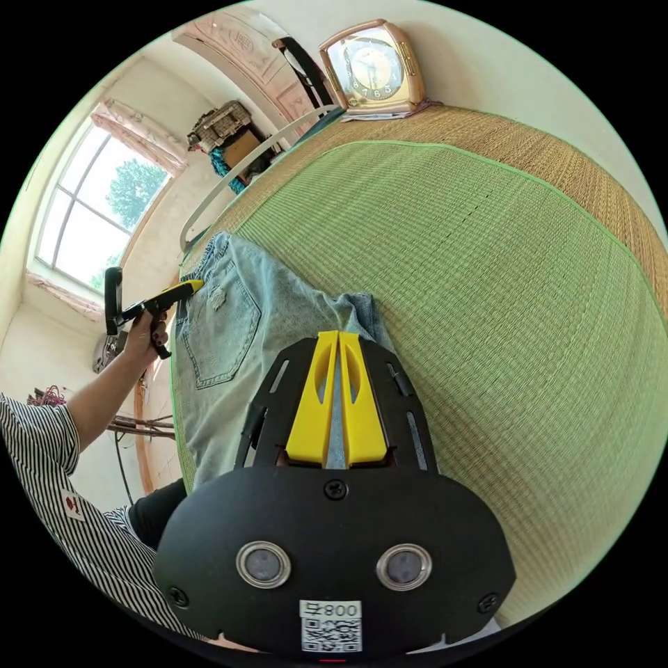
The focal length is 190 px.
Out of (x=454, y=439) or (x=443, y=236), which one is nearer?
(x=454, y=439)

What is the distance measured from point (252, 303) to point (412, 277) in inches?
9.34

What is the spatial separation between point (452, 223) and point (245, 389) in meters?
0.357

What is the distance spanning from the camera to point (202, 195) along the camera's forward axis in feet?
6.594

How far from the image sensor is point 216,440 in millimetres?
248

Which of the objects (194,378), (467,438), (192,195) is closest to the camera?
(467,438)

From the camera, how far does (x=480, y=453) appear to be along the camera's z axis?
0.127 metres

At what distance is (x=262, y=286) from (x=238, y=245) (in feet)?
0.475

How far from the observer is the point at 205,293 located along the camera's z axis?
1.176 ft

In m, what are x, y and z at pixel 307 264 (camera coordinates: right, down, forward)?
(-0.047, -0.120, 0.295)

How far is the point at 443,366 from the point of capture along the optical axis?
16.8cm

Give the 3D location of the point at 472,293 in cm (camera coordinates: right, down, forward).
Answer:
(14.1, -4.8, 17.0)

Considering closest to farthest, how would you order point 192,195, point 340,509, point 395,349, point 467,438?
point 340,509
point 467,438
point 395,349
point 192,195

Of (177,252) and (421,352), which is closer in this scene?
(421,352)

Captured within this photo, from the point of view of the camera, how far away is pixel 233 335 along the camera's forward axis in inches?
11.84

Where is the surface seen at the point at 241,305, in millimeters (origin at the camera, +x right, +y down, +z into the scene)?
(-163, -59, 306)

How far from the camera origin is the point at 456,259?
0.187 meters

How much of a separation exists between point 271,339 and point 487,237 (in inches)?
11.82

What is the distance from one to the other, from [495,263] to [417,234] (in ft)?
0.345

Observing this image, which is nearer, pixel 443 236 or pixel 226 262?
pixel 443 236

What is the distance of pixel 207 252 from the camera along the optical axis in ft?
1.317

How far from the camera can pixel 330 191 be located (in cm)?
34.0

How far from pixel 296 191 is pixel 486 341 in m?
0.520
